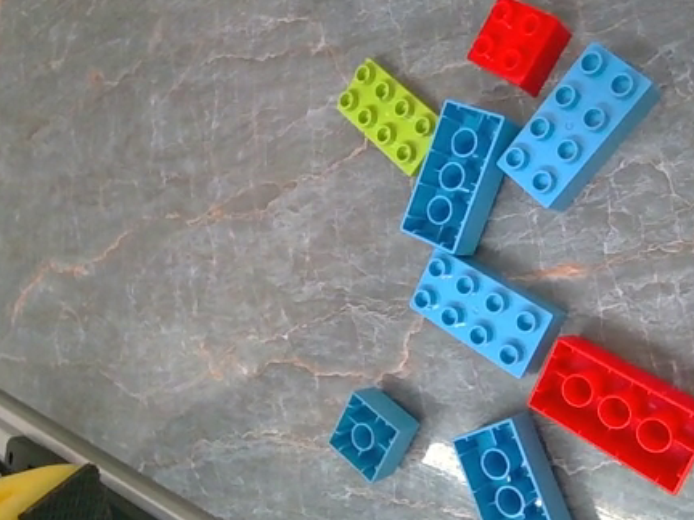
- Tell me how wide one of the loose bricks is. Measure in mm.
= 31
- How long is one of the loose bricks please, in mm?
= 65
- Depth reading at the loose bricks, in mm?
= 271
